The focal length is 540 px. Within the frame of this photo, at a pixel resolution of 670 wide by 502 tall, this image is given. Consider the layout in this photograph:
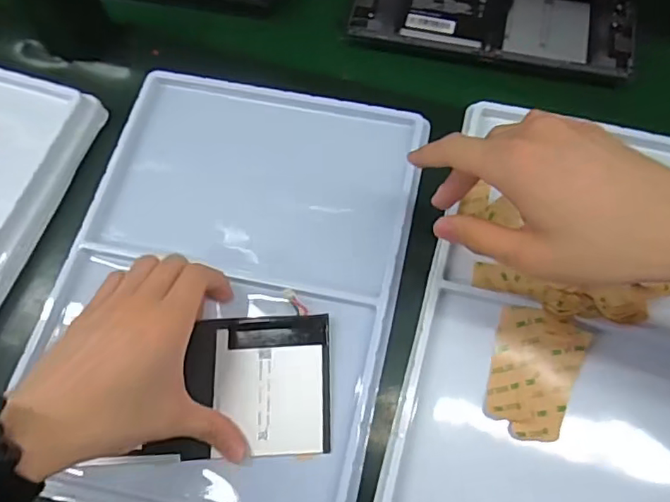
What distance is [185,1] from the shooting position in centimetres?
49.1

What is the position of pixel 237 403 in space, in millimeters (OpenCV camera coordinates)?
(-65, 103, 382)

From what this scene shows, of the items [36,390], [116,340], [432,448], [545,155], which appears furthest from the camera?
[432,448]

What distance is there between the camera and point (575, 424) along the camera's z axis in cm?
35.7

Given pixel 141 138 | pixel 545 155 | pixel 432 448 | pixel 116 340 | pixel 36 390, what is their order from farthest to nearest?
pixel 141 138 > pixel 432 448 > pixel 116 340 > pixel 36 390 > pixel 545 155

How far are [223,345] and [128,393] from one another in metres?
0.09

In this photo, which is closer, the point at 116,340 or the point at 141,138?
the point at 116,340

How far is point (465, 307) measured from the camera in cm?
38.3

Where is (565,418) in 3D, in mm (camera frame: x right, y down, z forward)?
(157, 114, 360)

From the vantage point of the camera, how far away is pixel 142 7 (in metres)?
0.48

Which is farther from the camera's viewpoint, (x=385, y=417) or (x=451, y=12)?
(x=451, y=12)

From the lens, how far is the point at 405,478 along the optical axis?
35.1cm

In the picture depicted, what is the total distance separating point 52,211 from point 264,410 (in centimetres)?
23.3

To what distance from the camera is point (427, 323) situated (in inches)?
15.03

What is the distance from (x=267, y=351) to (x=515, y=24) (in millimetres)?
363

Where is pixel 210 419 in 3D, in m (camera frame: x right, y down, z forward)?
(-0.077, 0.106, 0.359)

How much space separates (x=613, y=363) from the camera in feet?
1.18

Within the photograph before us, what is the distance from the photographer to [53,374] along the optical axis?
29.8 cm

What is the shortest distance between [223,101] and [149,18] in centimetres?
10.3

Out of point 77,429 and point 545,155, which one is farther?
point 77,429

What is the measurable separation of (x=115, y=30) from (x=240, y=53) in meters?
0.11

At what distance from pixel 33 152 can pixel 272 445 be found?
29.8 centimetres

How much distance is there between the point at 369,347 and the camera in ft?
1.26
